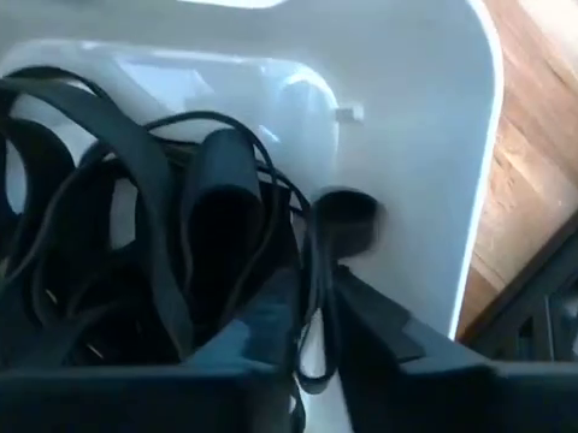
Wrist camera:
How far does the spot at (81,233) sit from the spot at (160,95) in cm? Tell me briefly.
~5.6 cm
How far off is the spot at (520,143) from whoever took this picture in cm? Tell me briefly.
About 17.3 cm.
How far is the spot at (266,241) away from the spot at (520,143) in cm? Tell me briefly.
Just about 12.9 cm.
Checking: how far is the spot at (81,233) from my camera right now in cm? Tell me briefly.
12.8 cm, roughly.
